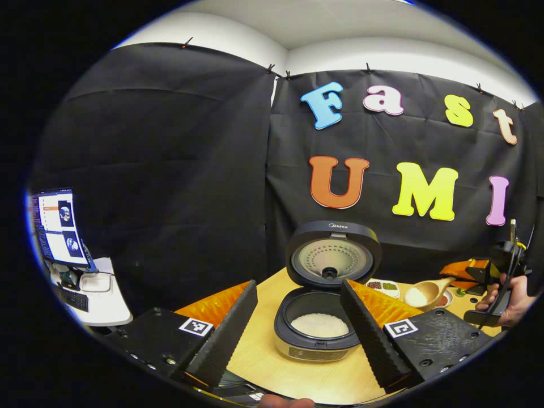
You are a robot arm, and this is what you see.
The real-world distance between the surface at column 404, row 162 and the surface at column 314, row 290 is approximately 747 mm.
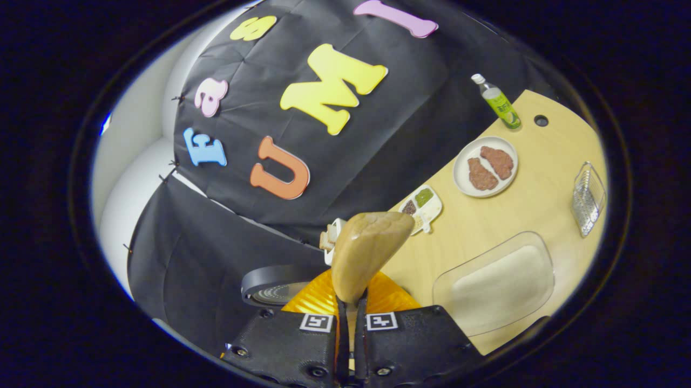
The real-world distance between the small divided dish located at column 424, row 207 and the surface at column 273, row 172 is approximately 657 mm.
